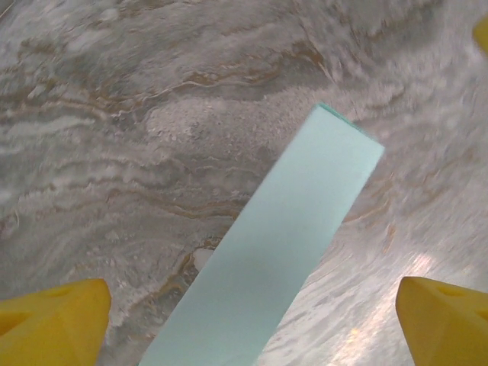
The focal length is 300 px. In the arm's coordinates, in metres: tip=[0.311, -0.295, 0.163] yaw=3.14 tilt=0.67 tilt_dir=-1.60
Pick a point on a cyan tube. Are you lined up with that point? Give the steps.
Cyan tube: at (224, 320)
Going straight down, the gripper lands at: (250, 283)
Gap right in the picture ~ -0.011 m
Gap up in the picture ~ -0.015 m
Picture right, in the arm's axes = (cos(yaw), sin(yaw)) = (cos(3.14), sin(3.14)) = (-1.000, 0.002)
Picture up, in the arm's axes = (-sin(yaw), cos(yaw)) = (-0.002, -1.000)
Move = gap right * picture right + gap up * picture up = -0.011 * (-1.000, 0.002) + (-0.015) * (-0.002, -1.000) = (0.011, 0.015) m
Target = tip + move = (0.311, -0.295) + (0.011, 0.015) = (0.322, -0.280) m
Length of the move = sqrt(0.011**2 + 0.015**2) = 0.019 m
Lined up (within 0.02 m)? 0.019 < 0.02, so yes
